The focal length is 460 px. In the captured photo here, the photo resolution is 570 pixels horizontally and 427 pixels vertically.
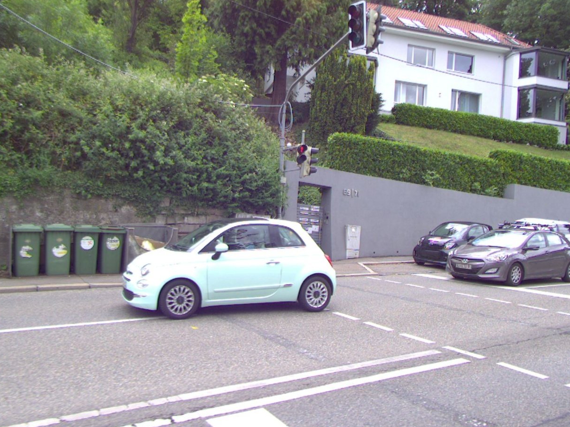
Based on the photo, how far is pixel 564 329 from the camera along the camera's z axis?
703 centimetres

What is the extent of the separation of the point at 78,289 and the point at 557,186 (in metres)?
23.8

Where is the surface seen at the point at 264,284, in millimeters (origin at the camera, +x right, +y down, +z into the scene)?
(-330, 1066, 7223)

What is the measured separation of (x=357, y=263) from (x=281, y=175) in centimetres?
351

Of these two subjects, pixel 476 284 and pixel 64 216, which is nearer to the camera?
pixel 64 216

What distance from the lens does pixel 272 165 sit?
563 inches

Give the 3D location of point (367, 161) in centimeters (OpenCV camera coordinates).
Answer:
(321, -198, 1859)

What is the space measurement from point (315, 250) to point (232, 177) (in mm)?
5509

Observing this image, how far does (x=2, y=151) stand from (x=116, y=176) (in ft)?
8.21

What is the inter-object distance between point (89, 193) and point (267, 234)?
5300 mm

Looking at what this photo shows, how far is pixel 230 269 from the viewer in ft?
22.7

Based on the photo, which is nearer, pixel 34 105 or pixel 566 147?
pixel 34 105

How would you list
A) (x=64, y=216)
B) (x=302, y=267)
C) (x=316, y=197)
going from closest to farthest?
(x=302, y=267), (x=64, y=216), (x=316, y=197)

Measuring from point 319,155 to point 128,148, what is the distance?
40.8ft

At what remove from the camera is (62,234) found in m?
9.53

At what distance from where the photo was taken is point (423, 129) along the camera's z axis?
3073 cm

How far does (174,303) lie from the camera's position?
6.60m

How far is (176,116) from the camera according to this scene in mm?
11998

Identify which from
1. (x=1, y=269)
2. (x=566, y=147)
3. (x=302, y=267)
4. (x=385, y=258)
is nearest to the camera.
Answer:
(x=302, y=267)

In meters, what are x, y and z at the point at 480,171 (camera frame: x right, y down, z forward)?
(8.88, -1.85, 22.06)

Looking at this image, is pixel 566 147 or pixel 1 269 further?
pixel 566 147

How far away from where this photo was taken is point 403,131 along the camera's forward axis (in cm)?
2981

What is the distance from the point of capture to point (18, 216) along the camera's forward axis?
32.1 feet
